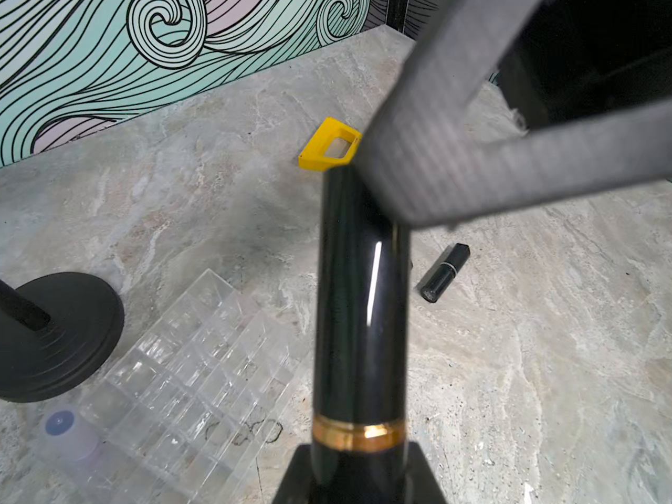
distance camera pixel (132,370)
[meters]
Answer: 0.316
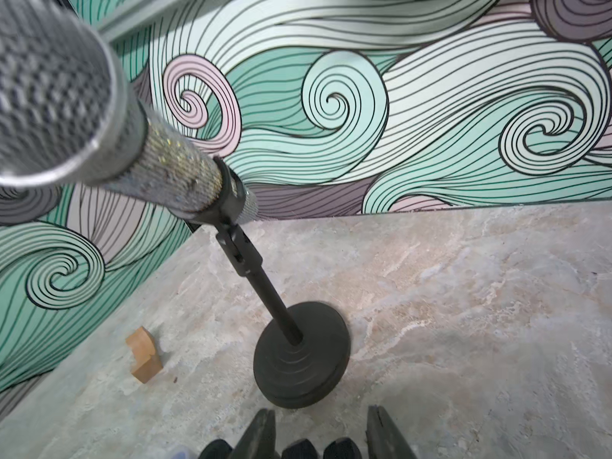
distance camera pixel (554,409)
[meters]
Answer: 0.178
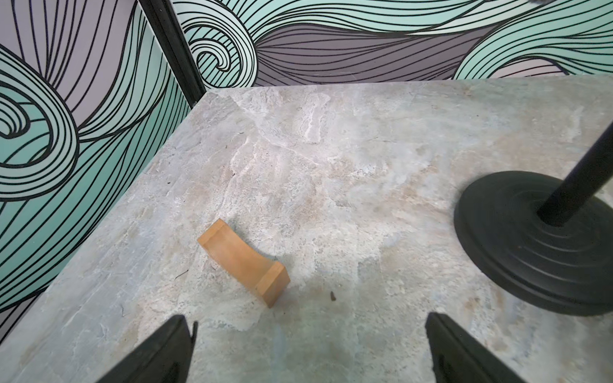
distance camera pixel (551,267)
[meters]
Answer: 0.160
